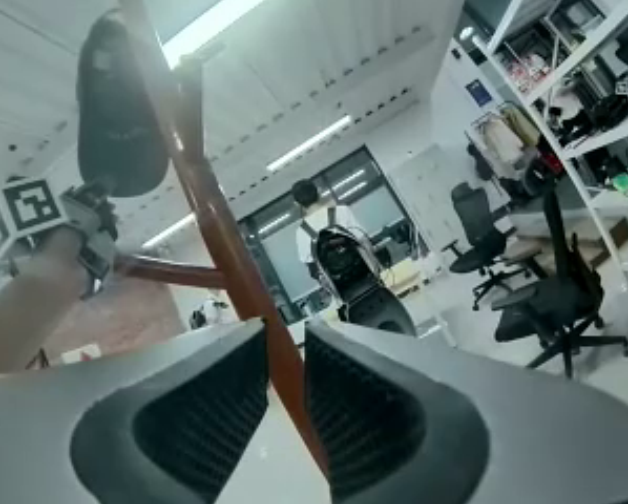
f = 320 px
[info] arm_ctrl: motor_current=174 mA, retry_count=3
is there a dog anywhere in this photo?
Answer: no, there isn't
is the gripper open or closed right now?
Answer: it's open a little, with a gap between its two fingers.
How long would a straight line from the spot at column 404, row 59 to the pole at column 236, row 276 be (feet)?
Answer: 13.0 feet
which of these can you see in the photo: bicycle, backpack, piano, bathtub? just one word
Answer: backpack
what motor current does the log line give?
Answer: 174 mA
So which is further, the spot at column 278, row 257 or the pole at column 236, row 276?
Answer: the spot at column 278, row 257
